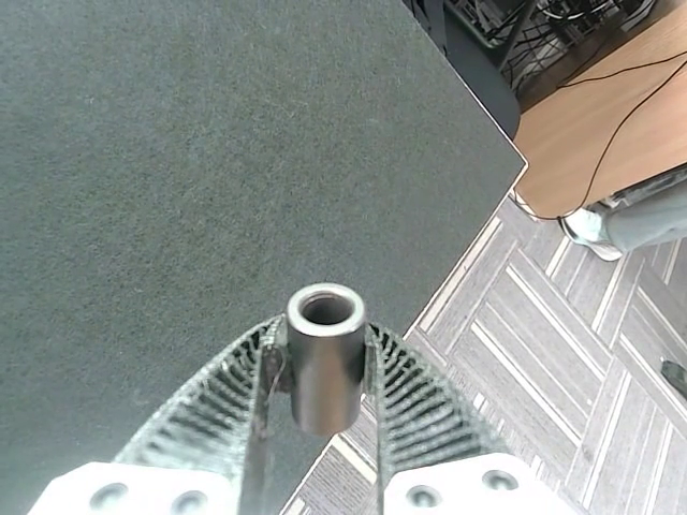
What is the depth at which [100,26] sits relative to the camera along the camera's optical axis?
28.4 cm

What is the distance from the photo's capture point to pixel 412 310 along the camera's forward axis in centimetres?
35.6

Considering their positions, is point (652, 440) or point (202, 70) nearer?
point (202, 70)

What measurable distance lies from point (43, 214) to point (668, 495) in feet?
7.156

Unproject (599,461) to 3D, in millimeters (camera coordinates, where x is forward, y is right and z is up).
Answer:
(1582, 843, -684)

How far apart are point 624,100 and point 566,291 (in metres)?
0.665

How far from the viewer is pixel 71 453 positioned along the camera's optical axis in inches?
9.25

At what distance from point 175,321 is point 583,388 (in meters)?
1.696

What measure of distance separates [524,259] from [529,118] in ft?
1.530

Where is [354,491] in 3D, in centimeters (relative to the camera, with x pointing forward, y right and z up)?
(109.9, 3.4, -54.1)

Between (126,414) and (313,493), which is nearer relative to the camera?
(126,414)

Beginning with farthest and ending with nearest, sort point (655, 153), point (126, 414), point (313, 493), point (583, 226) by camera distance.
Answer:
point (583, 226)
point (655, 153)
point (313, 493)
point (126, 414)

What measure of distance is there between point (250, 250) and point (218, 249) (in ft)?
0.065

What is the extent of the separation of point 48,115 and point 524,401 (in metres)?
1.508

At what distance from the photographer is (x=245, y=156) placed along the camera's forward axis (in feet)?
1.024

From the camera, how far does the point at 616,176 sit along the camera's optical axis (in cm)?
155.8

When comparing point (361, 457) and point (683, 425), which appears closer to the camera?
point (361, 457)

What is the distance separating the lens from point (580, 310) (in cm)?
174.9

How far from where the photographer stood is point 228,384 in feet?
0.332

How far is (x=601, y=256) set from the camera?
6.266 feet

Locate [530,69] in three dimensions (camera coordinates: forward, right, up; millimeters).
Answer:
(1812, 708, 674)

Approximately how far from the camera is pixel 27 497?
221 mm

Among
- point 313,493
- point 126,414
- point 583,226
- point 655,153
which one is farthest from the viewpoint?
point 583,226
